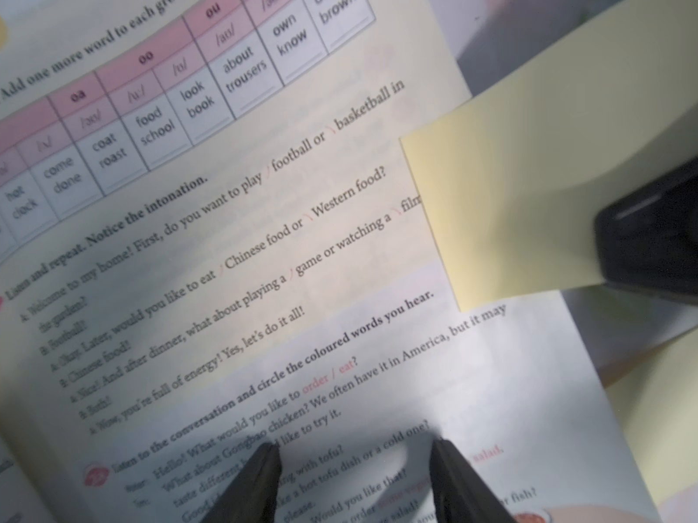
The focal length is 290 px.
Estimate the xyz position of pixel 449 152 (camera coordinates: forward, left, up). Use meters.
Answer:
(0.085, -0.029, 0.029)

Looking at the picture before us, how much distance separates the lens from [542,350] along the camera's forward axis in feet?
0.29

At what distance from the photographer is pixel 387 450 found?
0.09 meters

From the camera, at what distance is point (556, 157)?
80 mm

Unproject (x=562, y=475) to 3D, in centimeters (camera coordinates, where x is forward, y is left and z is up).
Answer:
(9.1, -7.0, -6.5)

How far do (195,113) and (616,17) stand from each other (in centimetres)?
11.5

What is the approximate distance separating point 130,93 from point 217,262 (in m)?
0.05

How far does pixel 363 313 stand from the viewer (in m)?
0.09

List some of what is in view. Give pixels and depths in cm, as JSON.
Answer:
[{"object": "pale yellow sticky note", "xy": [512, 204], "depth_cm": 8.4}]

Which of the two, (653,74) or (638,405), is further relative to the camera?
(638,405)

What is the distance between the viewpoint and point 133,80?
90mm

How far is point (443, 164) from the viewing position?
0.281 ft

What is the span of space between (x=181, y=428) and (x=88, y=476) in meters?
0.04

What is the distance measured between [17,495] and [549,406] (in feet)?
0.56

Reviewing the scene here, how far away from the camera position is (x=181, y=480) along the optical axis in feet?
0.31

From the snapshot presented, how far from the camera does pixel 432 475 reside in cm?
8.6
